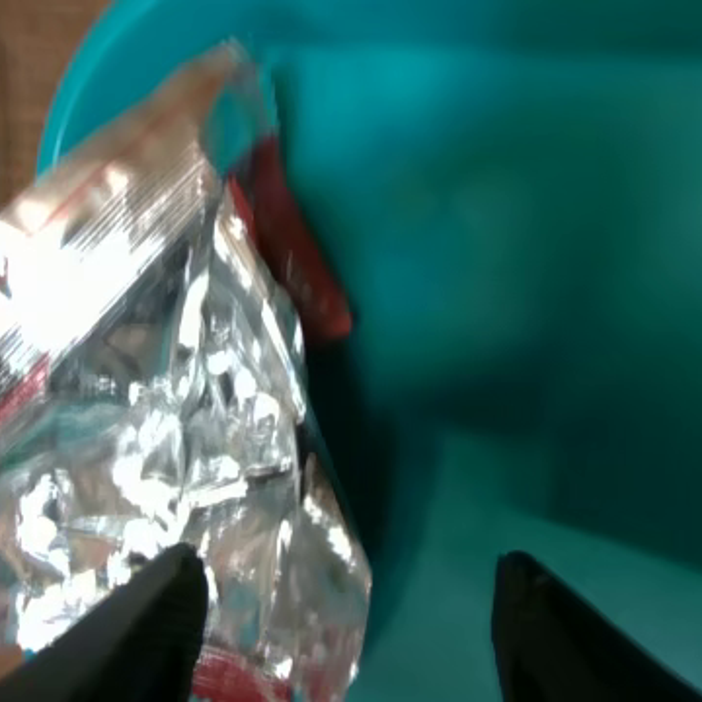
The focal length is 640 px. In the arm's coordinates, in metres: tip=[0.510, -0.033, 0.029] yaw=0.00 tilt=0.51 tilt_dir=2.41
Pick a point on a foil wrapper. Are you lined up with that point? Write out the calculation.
Foil wrapper: pixel (112, 441)
Spot straight below the gripper: (407, 511)
Gap right in the picture ≈ -0.041 m
Gap up in the picture ≈ 0.017 m
Picture right, in the arm's axes = (cos(yaw), sin(yaw)) = (cos(0.00), sin(0.00)) = (1.000, 0.000)
Picture up, in the arm's axes = (-sin(yaw), cos(yaw)) = (0.000, 1.000)
Move = gap right × picture right + gap up × picture up = -0.041 × (1.000, 0.000) + 0.017 × (0.000, 1.000) = (-0.041, 0.017) m
New position = tip + move = (0.510, -0.033) + (-0.041, 0.017) = (0.469, -0.016) m
Distance to move = √((-0.041)² + 0.017²) = 0.044 m
Lined up (within 0.02 m)? 0.044 ≥ 0.02, so no
